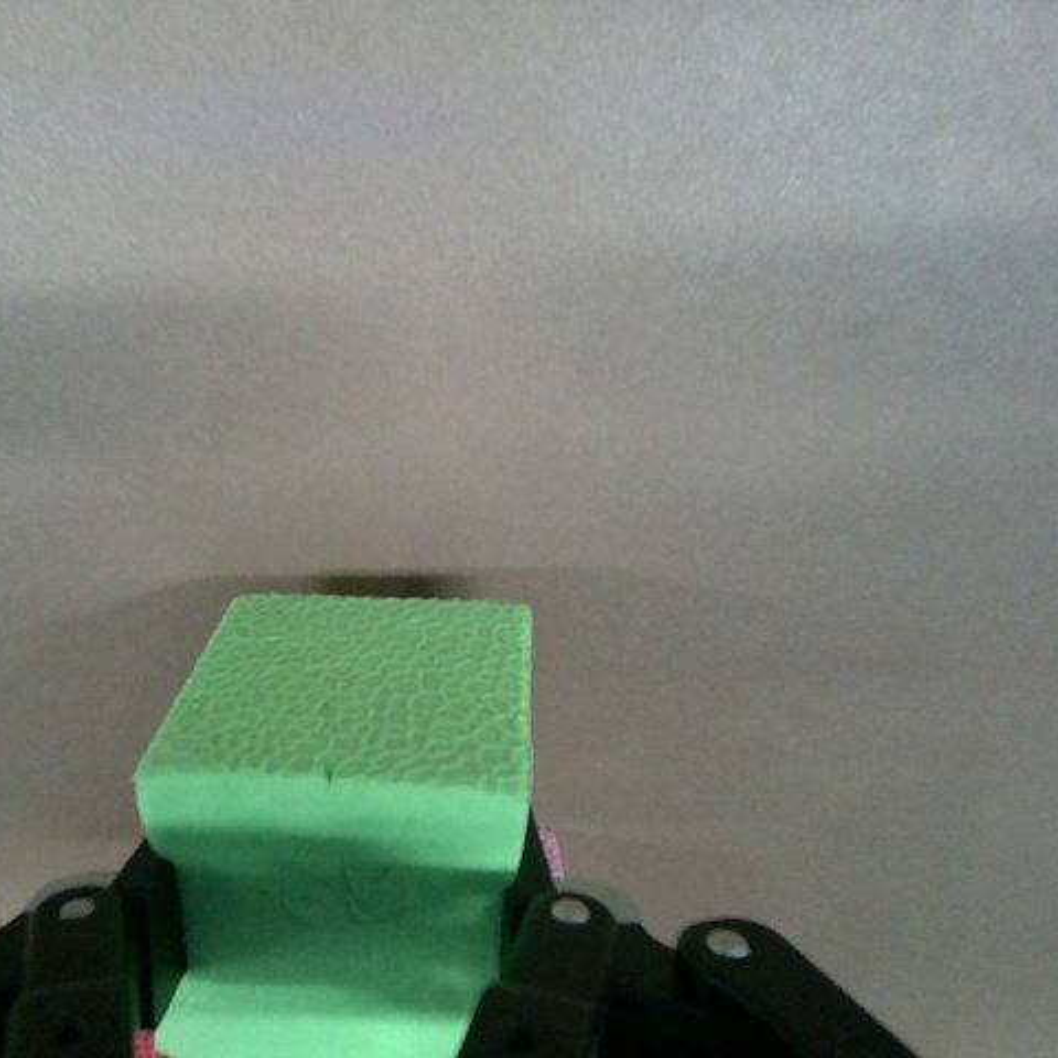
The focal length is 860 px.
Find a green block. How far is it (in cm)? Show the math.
Position in the image: (336, 776)
Edges: (144, 826), (523, 826)
Span in pixels = 523 - 144 = 379 px
Real span ~ 5.5 cm
Distance = focal length * real span / span in pixels = 860 * 5.5 / 379 = 12.5 cm
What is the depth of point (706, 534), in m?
0.190
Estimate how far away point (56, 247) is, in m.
0.171
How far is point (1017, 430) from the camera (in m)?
0.182
